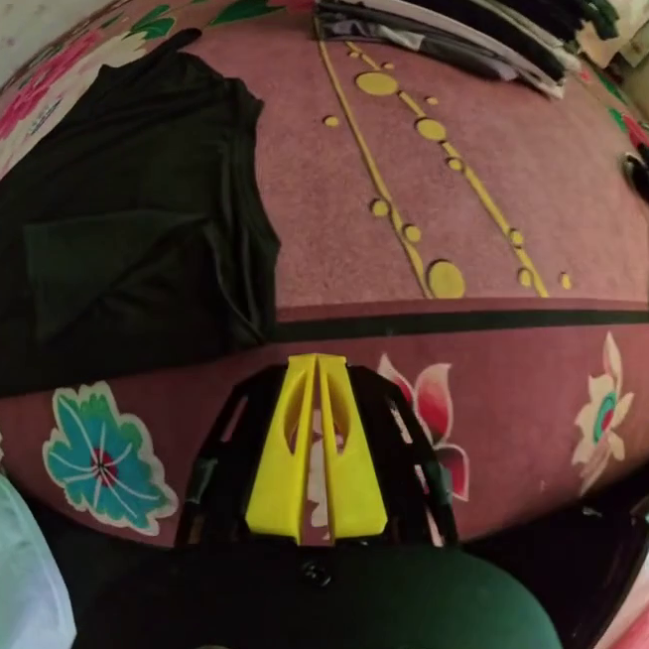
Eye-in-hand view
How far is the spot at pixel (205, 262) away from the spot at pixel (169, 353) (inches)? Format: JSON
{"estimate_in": 2.9}
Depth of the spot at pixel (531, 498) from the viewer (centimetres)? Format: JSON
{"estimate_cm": 17.3}
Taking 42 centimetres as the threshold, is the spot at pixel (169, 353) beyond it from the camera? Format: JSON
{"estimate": false}
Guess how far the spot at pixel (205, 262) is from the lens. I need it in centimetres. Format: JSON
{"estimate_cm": 19.6}
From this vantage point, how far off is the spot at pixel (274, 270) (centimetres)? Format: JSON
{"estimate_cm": 19.8}
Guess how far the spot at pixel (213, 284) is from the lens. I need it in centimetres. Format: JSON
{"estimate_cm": 19.5}
